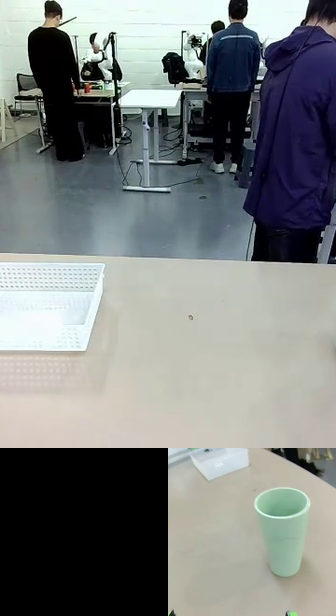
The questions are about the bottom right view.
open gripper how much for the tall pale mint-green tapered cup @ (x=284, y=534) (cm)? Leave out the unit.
7.4
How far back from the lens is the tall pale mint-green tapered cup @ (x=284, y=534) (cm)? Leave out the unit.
28.9
